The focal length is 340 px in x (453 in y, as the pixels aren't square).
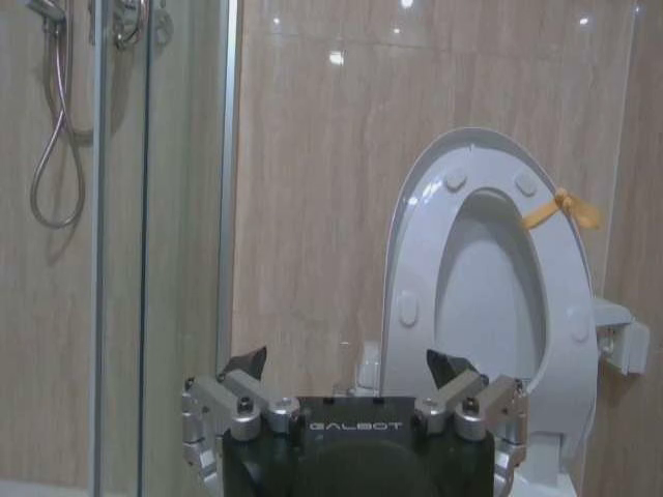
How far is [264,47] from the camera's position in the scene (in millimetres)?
973

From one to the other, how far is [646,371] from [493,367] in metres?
0.487

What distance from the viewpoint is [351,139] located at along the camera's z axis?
976mm

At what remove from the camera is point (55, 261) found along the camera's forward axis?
0.978 m

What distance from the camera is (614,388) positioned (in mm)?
919

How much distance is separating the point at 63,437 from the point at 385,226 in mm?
1064

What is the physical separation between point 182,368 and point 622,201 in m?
1.218

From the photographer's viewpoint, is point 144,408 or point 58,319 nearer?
point 144,408

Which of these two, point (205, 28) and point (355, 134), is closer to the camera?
point (205, 28)

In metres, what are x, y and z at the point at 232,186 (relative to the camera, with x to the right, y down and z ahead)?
(-0.303, -0.144, 1.006)

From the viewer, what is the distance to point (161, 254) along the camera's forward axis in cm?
65.1

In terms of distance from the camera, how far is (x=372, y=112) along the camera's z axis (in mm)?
967

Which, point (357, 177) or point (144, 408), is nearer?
point (144, 408)

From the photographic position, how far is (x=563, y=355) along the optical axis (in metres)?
0.587

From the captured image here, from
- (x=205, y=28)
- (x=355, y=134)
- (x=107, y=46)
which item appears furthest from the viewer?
(x=355, y=134)

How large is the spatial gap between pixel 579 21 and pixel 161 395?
4.172ft

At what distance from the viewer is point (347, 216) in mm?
987

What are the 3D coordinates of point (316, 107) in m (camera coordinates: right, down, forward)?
(-0.050, -0.314, 0.976)

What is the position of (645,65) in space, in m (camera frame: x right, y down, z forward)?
(0.828, -0.367, 0.878)

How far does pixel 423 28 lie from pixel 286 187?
51.9cm

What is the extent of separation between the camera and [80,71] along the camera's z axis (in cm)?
97.5

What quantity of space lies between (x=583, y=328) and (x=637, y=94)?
649 millimetres

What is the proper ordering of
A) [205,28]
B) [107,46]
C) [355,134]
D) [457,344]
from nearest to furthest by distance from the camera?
[107,46], [457,344], [205,28], [355,134]
